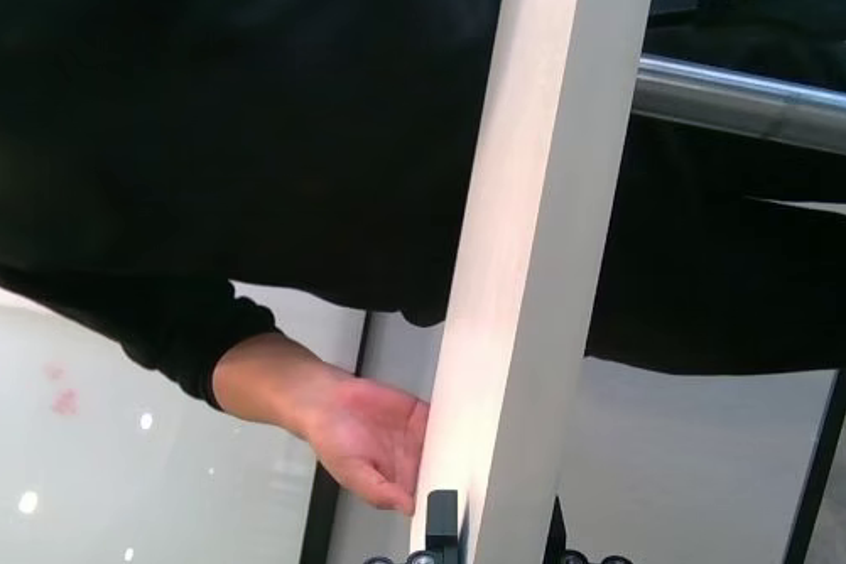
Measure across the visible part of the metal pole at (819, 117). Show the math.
Real span: about 2.7 cm
Opposite edges: (814, 147), (825, 89)
Span in pixels = sqrt((825 - 814)^2 + (147 - 89)^2) = 59 px
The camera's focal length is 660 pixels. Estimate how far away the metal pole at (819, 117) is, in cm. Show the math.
Distance = focal length * real span / span in pixels = 660 * 2.7 / 59 = 30.2 cm
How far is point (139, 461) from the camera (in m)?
1.313
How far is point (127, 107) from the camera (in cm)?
52.9
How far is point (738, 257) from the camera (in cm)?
66.6
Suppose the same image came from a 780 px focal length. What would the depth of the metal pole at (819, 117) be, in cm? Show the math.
Distance = focal length * real span / span in pixels = 780 * 2.7 / 59 = 35.7 cm
